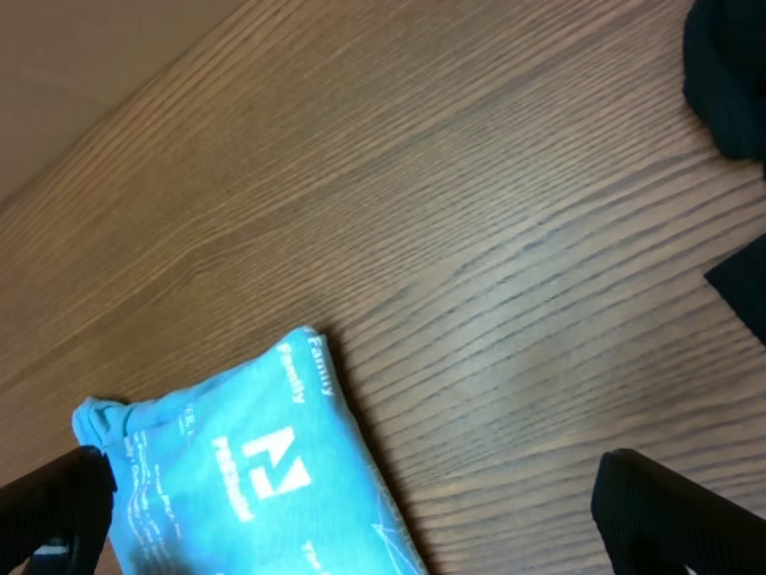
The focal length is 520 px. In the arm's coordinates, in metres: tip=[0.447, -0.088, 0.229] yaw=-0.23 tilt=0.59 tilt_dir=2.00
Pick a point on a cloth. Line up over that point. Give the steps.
Cloth: at (252, 495)
Going straight down, the gripper lands at: (504, 355)
Offset right in the picture ≈ -0.152 m
Offset up in the picture ≈ -0.095 m
Picture right, in the arm's axes = (cos(yaw), sin(yaw)) = (cos(-0.23), sin(-0.23)) = (0.974, -0.228)
Picture up, in the arm's axes = (-sin(yaw), cos(yaw)) = (0.228, 0.974)
Move = offset right × picture right + offset up × picture up = -0.152 × (0.974, -0.228) + (-0.095) × (0.228, 0.974) = (-0.170, -0.058) m
New position = tip + move = (0.447, -0.088) + (-0.170, -0.058) = (0.277, -0.146) m
Distance to move = √((-0.170)² + (-0.058)²) = 0.180 m
Lined up already (within 0.02 m)? 0.180 ≥ 0.02, so no
